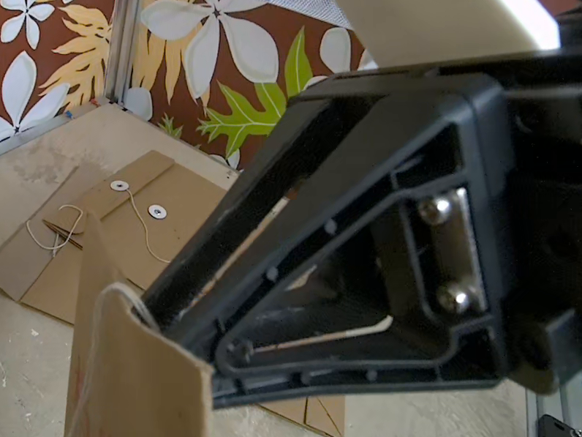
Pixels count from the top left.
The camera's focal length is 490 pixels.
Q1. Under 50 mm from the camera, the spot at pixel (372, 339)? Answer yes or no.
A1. No.

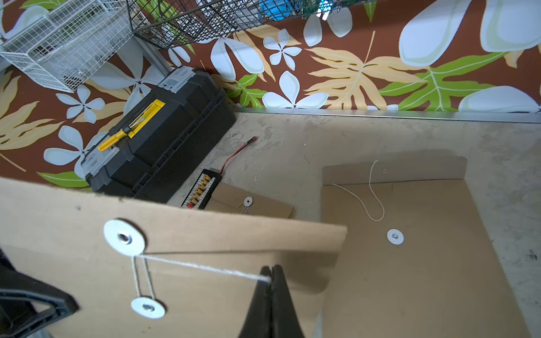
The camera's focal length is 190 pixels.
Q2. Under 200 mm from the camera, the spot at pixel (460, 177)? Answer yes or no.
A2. No.

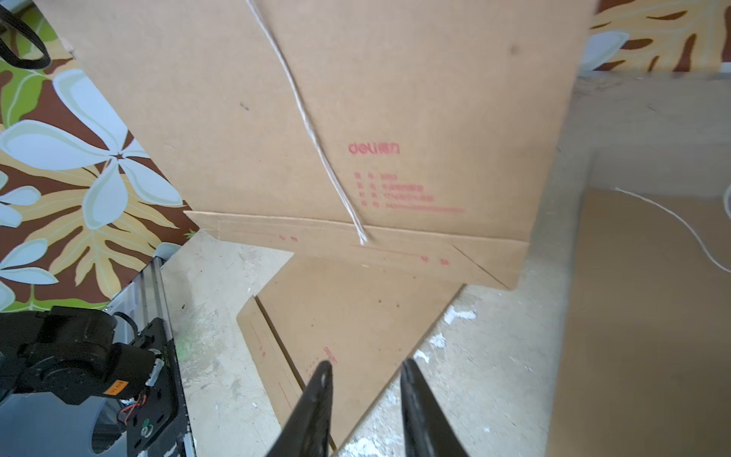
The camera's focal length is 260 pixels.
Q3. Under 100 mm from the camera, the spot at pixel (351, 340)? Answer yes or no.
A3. No.

